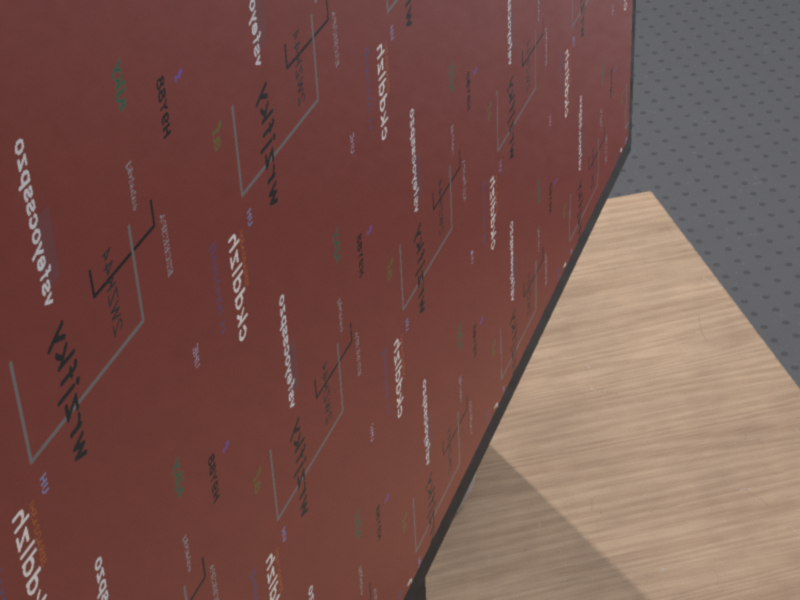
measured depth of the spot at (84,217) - 34 centimeters.
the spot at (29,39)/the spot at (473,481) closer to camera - The spot at (29,39).
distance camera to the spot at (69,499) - 35 centimeters.
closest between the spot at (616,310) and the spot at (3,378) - The spot at (3,378).
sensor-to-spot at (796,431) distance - 90 centimeters.
